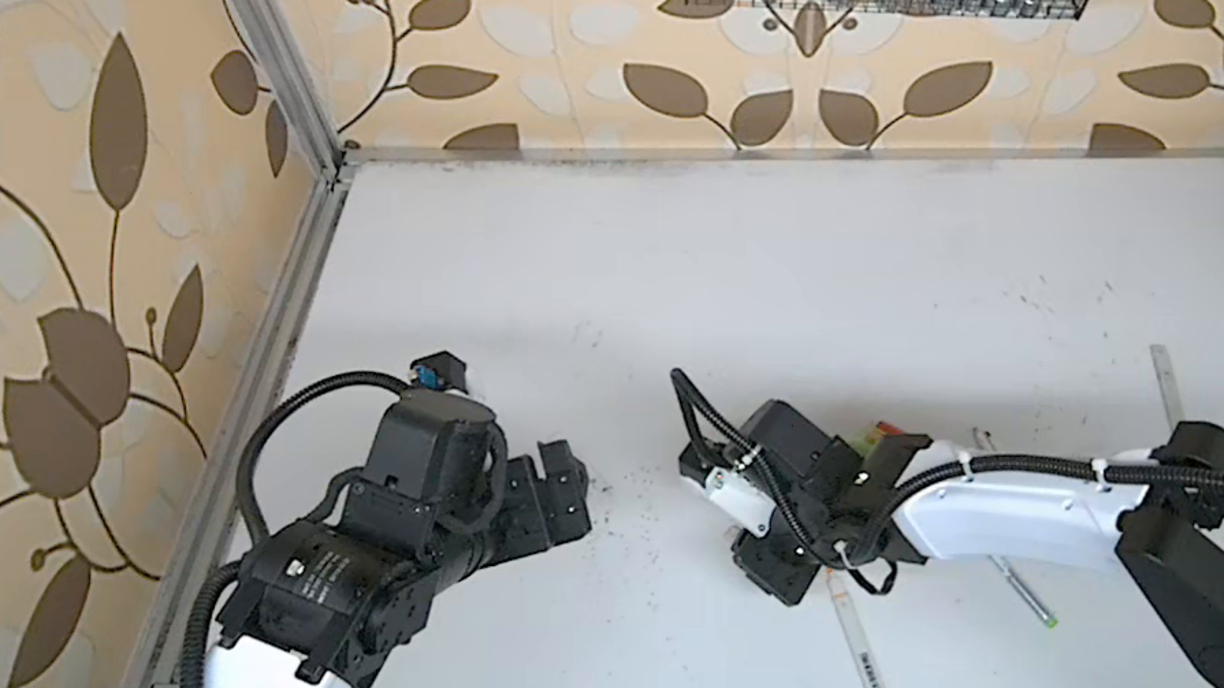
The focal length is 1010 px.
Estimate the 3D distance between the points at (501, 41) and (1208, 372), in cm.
85.1
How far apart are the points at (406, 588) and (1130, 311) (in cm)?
83.7
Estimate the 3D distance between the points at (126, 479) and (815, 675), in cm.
62.9
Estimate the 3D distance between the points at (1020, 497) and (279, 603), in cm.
39.8
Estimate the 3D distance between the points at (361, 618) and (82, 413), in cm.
50.8
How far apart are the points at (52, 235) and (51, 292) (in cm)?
4.6
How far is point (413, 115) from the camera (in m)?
1.243
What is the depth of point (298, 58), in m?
1.183
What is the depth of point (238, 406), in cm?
108.4
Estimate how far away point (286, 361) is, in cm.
108.7
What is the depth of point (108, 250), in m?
0.882
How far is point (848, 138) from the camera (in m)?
1.265
